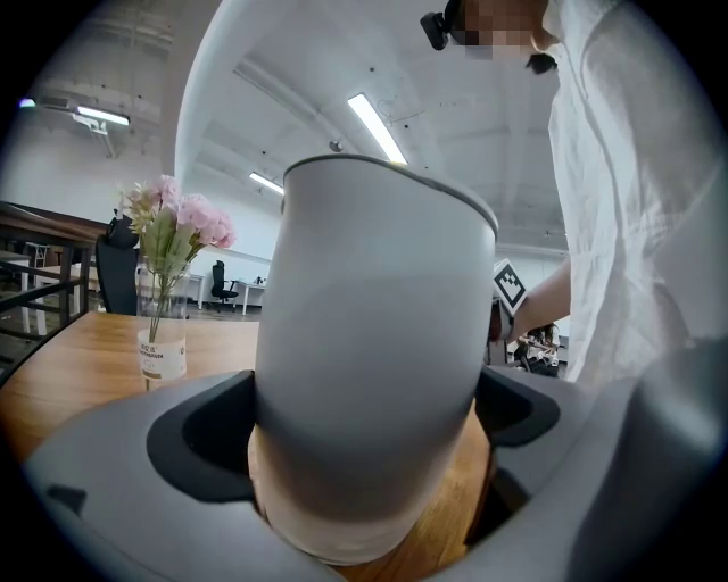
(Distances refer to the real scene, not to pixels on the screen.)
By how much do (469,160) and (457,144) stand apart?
0.459 metres

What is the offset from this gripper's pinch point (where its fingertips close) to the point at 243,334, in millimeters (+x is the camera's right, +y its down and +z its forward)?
(-406, 96, 373)

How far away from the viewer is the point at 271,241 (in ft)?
14.942

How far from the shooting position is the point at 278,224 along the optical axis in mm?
4615

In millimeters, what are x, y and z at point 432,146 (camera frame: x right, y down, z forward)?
(1165, -2515, 2387)

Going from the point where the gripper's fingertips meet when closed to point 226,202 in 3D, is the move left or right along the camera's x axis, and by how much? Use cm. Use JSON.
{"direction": "left", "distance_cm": 342.9}

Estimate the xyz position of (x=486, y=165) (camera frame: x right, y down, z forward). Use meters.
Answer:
(2.320, -2.401, 2.492)

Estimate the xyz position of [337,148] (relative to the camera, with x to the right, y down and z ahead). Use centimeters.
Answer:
(-38.5, -187.7, 189.4)

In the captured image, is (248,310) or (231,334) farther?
(248,310)

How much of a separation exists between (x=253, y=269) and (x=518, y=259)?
7.223 meters

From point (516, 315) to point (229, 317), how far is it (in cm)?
422.1

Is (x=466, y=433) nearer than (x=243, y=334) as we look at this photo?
Yes

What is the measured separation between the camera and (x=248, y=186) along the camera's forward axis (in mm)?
3454

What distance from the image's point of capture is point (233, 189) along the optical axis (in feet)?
10.895

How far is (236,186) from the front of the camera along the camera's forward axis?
11.010 feet

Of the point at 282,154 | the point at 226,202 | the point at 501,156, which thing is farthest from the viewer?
the point at 226,202

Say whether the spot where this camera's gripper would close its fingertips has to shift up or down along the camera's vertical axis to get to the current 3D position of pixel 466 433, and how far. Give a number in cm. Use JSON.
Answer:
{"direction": "down", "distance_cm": 18.0}

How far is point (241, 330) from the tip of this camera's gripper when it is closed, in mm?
610

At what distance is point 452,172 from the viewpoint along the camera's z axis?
292.0 centimetres

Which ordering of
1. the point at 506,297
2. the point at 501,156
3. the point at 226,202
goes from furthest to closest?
1. the point at 226,202
2. the point at 501,156
3. the point at 506,297

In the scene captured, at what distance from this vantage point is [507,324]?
0.191 m

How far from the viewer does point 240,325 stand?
1.835 ft

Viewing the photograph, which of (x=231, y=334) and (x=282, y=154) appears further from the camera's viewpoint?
(x=282, y=154)

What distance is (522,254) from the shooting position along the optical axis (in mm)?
3625

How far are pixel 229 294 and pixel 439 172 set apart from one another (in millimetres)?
5425

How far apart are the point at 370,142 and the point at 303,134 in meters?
1.200

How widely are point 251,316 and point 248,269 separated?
4.694ft
